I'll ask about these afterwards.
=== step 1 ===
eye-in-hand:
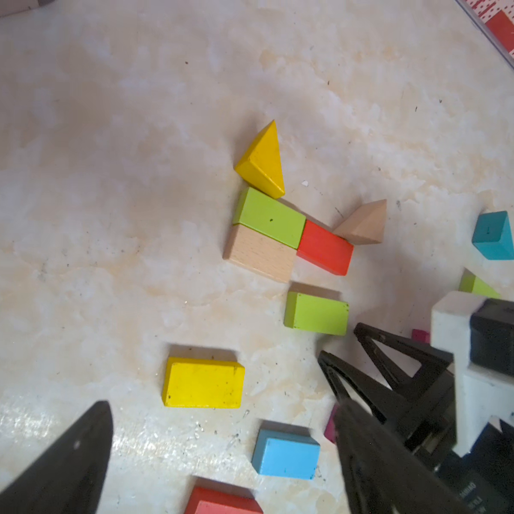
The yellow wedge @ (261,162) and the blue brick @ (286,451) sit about twenty-two centimetres from each other.
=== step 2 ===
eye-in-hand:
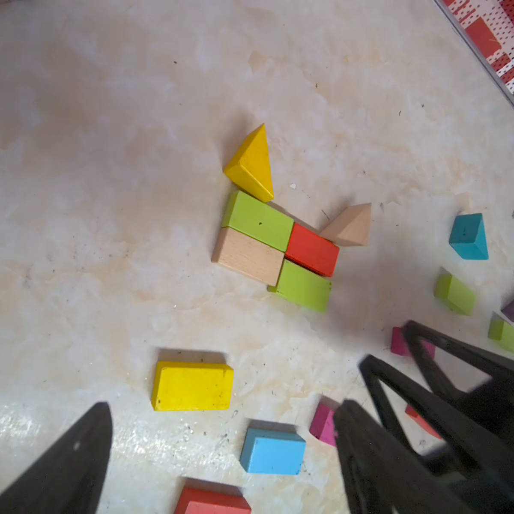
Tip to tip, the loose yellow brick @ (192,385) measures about six centimetres.
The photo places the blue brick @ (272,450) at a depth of twenty-five centimetres.
